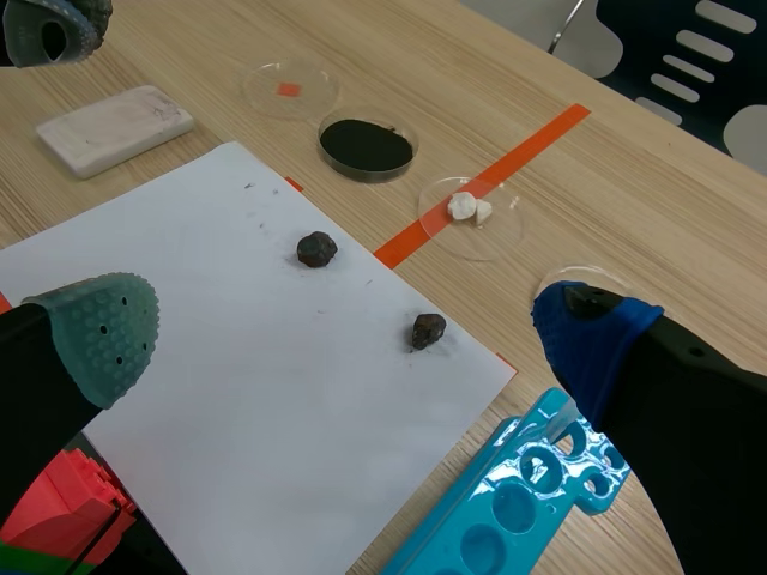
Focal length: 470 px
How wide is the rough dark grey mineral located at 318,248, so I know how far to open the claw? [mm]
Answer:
Approximately 25 millimeters
